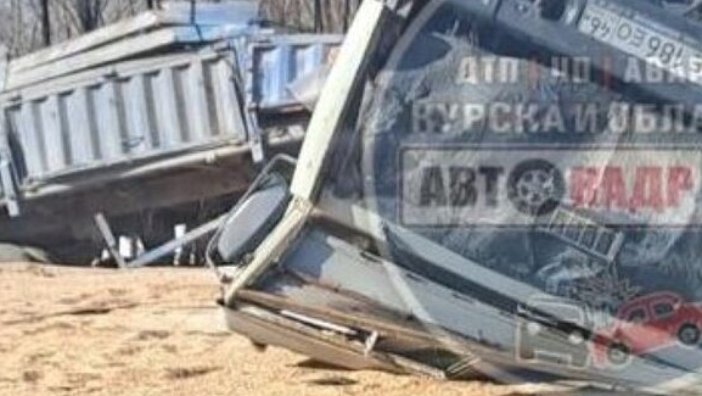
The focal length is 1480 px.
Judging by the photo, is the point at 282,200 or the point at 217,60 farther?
the point at 217,60

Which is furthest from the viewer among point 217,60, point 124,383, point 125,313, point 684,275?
point 217,60

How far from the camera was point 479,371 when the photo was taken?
22.8 feet

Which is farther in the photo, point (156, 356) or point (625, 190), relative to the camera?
point (156, 356)

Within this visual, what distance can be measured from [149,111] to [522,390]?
7.87 meters

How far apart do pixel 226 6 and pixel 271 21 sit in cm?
115

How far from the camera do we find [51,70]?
576 inches

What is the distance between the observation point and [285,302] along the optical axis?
683 cm

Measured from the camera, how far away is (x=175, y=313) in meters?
9.76

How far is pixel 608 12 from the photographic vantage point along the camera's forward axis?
6.09 m

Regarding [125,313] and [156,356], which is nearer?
[156,356]

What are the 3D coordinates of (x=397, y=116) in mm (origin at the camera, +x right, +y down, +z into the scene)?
(203, -356, 6486)

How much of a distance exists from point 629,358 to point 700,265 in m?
0.56

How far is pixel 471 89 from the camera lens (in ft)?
21.1

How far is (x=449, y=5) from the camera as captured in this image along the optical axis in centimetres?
634

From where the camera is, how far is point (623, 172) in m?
6.28

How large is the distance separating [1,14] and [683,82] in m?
25.5

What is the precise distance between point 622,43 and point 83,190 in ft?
30.8

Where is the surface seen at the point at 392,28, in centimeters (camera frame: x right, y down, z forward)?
(18, -74, 646)

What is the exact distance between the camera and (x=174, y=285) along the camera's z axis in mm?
11706

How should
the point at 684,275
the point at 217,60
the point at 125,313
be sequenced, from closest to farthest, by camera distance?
the point at 684,275, the point at 125,313, the point at 217,60

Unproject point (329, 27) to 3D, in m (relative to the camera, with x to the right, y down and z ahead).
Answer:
(-0.41, -3.23, 28.22)

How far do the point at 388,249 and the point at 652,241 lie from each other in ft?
3.79
